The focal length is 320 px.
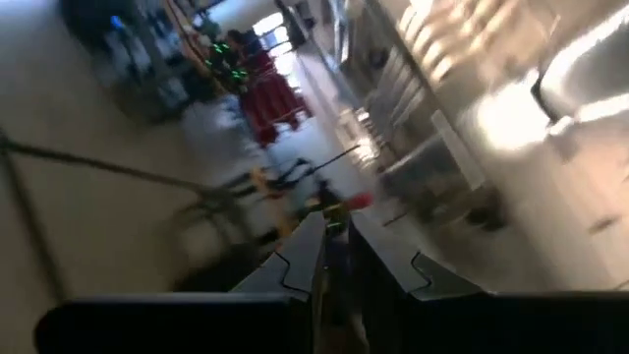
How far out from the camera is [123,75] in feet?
9.88

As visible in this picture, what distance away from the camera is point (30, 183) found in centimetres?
157.5

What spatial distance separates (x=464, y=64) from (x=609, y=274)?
1.87 metres

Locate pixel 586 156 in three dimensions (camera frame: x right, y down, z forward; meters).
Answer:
(1.811, -0.118, 2.090)

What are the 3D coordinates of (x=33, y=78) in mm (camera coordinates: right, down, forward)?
(-1736, -601, 1973)

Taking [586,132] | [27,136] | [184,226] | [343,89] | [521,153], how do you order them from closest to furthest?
[27,136] < [586,132] < [521,153] < [184,226] < [343,89]

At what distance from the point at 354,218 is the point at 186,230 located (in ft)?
9.90

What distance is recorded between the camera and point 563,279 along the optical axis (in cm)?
248.8

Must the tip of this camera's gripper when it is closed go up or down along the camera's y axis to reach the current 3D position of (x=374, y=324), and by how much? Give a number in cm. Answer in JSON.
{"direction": "down", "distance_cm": 2.0}

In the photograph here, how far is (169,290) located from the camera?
7.219 ft

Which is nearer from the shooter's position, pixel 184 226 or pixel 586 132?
pixel 586 132

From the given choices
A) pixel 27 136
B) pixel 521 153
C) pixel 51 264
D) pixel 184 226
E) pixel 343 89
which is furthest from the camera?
pixel 343 89

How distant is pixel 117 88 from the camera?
2.93 meters

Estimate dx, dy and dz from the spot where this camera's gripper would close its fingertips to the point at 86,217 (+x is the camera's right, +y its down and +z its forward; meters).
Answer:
(-1.304, 0.229, 1.709)

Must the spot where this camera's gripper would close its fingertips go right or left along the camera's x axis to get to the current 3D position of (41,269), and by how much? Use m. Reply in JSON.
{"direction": "left", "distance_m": 1.215}

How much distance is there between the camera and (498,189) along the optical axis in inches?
110.00

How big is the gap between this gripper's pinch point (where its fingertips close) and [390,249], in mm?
33

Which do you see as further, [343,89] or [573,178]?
[343,89]

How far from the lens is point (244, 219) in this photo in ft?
9.49

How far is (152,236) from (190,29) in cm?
198.2

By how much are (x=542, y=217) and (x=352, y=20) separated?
321.4 centimetres

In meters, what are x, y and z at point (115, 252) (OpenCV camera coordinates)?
(-1.176, 0.463, 1.895)

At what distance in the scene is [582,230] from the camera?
227.3 cm

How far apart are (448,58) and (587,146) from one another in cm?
124.0

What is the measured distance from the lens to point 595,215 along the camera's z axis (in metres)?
2.17

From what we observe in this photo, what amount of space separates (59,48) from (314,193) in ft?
8.04
